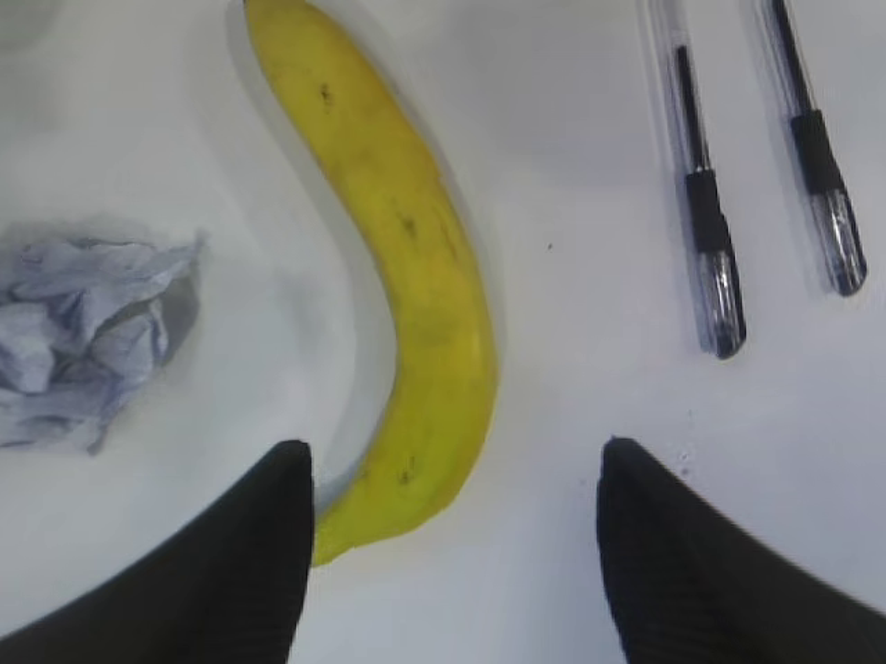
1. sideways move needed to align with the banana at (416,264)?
1.2 cm left, more or less.
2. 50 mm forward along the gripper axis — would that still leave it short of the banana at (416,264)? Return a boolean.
true
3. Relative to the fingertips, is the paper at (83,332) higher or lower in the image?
In the image, the paper at (83,332) appears higher than the fingertips.
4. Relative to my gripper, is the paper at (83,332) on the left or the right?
Confirmed: left.
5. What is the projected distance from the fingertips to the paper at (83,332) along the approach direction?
9.5 cm or so.
